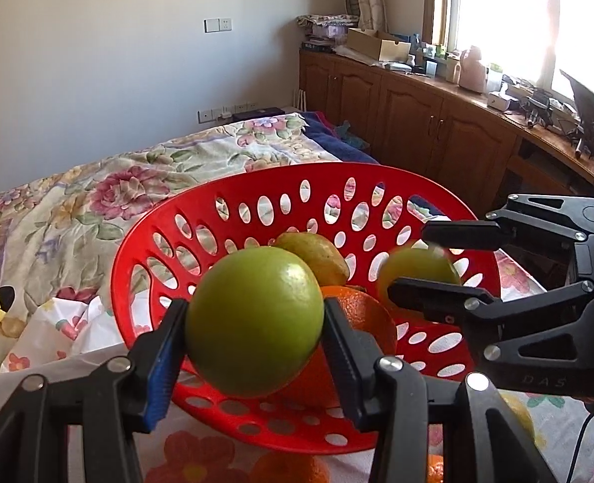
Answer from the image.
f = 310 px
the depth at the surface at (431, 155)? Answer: 1.35 metres.
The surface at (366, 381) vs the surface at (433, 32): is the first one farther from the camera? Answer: No.
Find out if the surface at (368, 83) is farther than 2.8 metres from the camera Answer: No.
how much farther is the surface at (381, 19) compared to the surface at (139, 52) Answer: 0.21 metres.
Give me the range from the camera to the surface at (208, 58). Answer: 1.57 metres.
